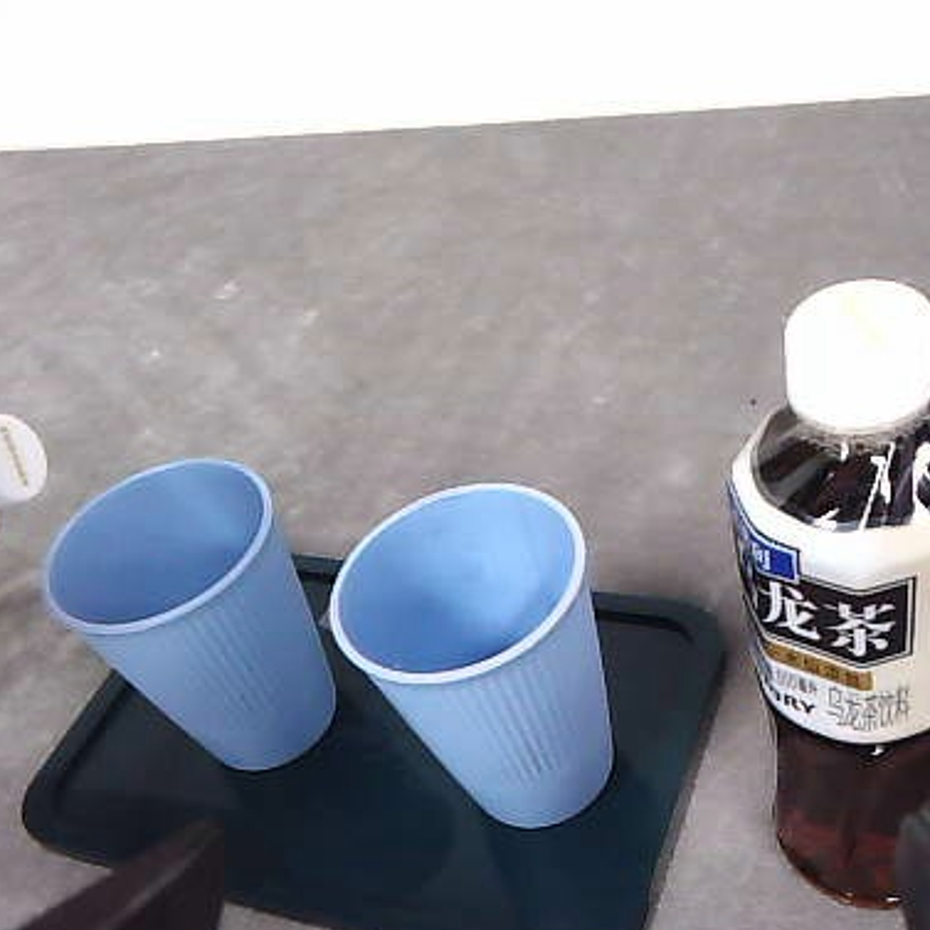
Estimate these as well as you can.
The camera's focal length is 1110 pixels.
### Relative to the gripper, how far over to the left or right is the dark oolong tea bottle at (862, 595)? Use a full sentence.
The lateral move that lines the hand up with the dark oolong tea bottle at (862, 595) is 0.066 m right.

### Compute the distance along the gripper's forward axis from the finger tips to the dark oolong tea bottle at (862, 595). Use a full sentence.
The approach-axis offset between the TCP and the dark oolong tea bottle at (862, 595) is 0.124 m.

